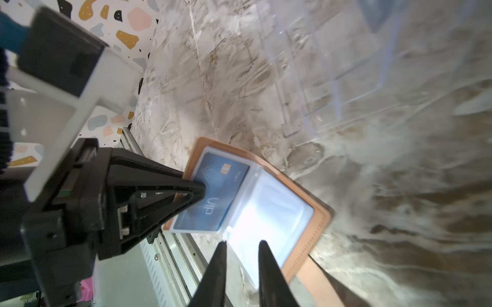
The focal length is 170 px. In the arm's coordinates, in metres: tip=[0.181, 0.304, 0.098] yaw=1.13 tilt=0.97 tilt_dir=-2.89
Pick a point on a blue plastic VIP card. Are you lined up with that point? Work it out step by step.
Blue plastic VIP card: at (213, 191)
Going straight down, the gripper lands at: (303, 228)
Gap right in the image ≈ -0.078 m
Gap up in the image ≈ 0.032 m
Image right, in the arm's axes = (cos(yaw), sin(yaw)) = (cos(1.13), sin(1.13)) = (0.427, 0.904)
Image up, in the arm's axes = (-sin(yaw), cos(yaw)) = (-0.904, 0.427)
Move = gap right × image right + gap up × image up = -0.078 × (0.427, 0.904) + 0.032 × (-0.904, 0.427) = (-0.062, -0.057) m
Goal = tip + move = (0.181, 0.304) + (-0.062, -0.057) = (0.119, 0.247) m
Length of the move = √((-0.062)² + (-0.057)²) = 0.084 m
Lined up (within 0.02 m)? 0.084 ≥ 0.02, so no
